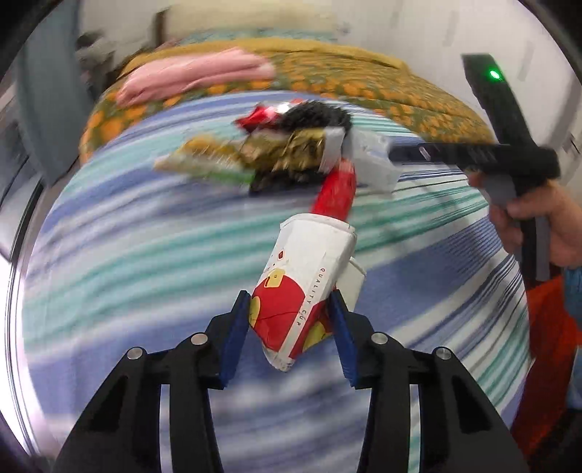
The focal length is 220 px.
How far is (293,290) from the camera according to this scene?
0.353ft

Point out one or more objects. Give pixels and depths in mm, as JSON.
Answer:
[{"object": "crushed paper cup", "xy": [302, 291], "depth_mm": 107}, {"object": "striped sheet", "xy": [145, 254], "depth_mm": 151}]

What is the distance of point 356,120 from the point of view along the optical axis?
1.121ft

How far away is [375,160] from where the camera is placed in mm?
203

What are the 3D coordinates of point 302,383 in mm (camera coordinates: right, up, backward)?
(7, -83, -115)

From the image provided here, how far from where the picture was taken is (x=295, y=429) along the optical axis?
0.317 ft

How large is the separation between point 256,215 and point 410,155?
13.7 centimetres

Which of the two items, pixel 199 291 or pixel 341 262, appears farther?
pixel 199 291

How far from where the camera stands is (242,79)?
37.5cm

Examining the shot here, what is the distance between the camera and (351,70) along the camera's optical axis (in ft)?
2.085

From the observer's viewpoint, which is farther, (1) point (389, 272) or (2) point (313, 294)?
(1) point (389, 272)

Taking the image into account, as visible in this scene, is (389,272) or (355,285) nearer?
(355,285)

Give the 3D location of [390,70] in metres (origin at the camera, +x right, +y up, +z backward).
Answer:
(0.577, 1.005, -0.893)

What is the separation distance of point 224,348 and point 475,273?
24.5cm

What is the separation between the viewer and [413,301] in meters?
0.153

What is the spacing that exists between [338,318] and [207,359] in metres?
0.057

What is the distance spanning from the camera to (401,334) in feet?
0.450

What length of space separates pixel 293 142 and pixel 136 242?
154mm
